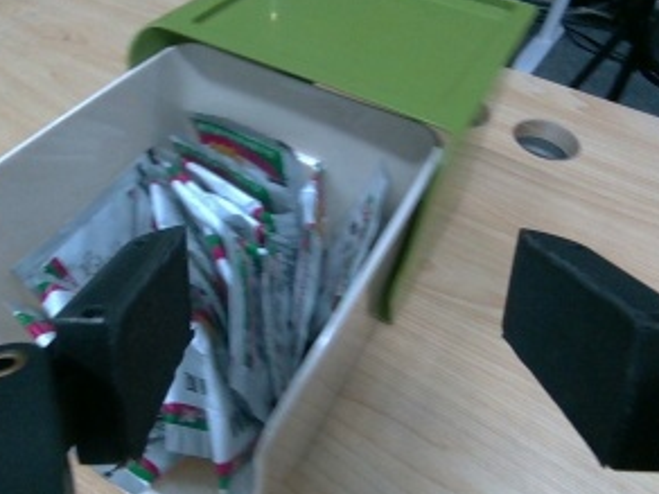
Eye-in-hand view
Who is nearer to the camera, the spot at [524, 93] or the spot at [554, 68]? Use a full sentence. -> Of the spot at [524, 93] and the spot at [554, 68], the shallower in depth is the spot at [524, 93].
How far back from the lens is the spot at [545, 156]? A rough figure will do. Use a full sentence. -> Measured from the camera, the spot at [545, 156] is 398 mm away.
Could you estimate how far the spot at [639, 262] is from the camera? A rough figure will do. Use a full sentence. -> The range from the camera to the spot at [639, 262] is 313 mm.
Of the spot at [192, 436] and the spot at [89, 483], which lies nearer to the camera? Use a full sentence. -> Between the spot at [89, 483] and the spot at [192, 436], the nearer to the camera turns out to be the spot at [192, 436].
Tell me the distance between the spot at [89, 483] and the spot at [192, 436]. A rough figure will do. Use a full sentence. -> The distance of the spot at [89, 483] from the spot at [192, 436] is about 78 mm.
